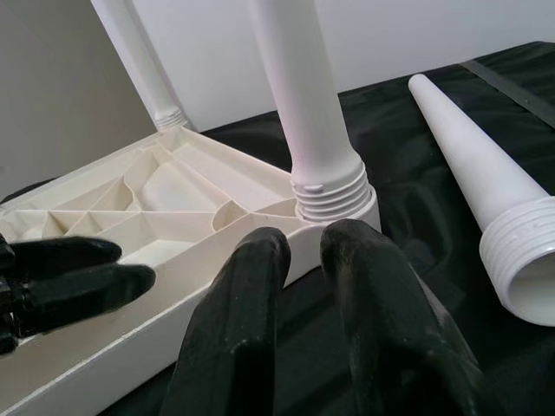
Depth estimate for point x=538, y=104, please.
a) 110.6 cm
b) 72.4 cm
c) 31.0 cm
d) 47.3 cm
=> c)
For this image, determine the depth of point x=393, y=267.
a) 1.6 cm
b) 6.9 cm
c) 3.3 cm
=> b)
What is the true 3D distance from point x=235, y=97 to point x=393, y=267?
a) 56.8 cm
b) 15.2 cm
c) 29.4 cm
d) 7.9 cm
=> a)
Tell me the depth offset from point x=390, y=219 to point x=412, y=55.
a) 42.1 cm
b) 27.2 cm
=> b)
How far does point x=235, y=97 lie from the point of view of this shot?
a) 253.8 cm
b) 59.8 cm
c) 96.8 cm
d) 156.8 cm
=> b)
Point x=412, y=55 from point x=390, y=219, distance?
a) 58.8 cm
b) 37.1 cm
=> b)
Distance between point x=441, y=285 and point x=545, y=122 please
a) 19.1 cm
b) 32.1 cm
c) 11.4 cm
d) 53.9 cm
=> a)
